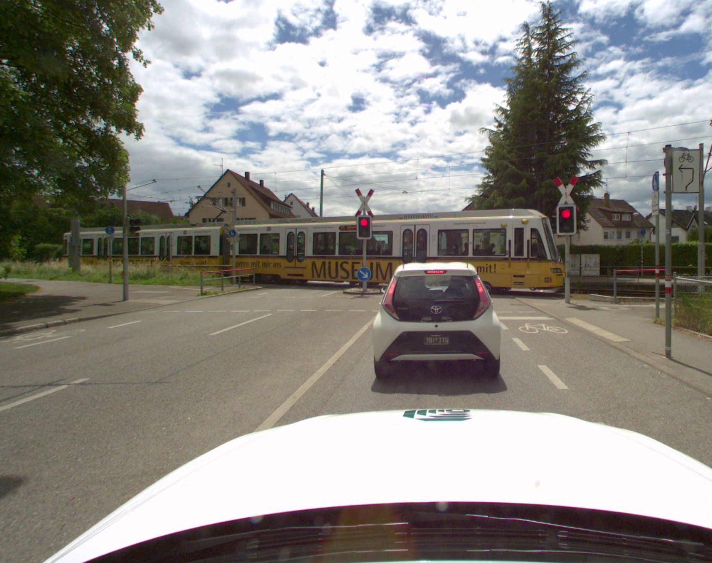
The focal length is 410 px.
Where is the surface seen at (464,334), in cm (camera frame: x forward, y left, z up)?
(489, -135, -64)

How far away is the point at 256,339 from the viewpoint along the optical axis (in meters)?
8.26

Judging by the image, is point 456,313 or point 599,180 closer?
point 456,313

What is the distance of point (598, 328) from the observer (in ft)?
25.6

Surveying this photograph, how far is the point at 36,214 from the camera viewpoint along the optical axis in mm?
59114

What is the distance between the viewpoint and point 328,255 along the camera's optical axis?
21886mm

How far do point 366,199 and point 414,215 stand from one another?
307 centimetres

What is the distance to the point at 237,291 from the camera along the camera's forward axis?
66.1 feet

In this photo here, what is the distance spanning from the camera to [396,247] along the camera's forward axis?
20661 mm

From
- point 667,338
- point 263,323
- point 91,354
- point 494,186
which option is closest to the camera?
point 667,338

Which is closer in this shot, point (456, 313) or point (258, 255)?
point (456, 313)

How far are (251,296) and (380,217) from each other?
23.4 ft

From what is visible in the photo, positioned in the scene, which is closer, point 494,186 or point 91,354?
point 91,354

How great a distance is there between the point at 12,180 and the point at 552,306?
14168 millimetres

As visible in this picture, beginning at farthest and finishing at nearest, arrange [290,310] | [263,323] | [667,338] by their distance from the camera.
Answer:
1. [290,310]
2. [263,323]
3. [667,338]

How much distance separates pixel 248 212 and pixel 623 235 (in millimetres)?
52180

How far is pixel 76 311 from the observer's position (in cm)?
1357

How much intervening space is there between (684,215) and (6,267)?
80342 millimetres

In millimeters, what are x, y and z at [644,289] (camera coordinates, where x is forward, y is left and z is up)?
(19261, -15209, -463)

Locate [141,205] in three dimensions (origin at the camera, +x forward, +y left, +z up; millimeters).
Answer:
(83998, 38662, 14246)

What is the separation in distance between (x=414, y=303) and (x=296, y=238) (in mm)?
18311

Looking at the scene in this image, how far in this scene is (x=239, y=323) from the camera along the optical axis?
10.5m

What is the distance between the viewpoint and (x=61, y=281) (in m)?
26.1
